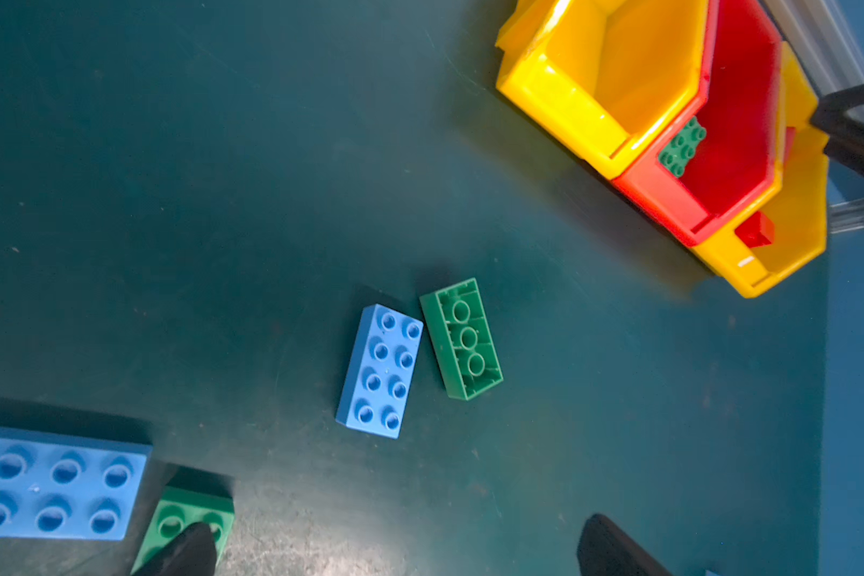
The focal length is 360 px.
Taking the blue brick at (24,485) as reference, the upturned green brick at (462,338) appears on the right side in the photo.
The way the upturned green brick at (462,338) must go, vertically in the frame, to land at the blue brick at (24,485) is down.
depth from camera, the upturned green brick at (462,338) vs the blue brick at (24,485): farther
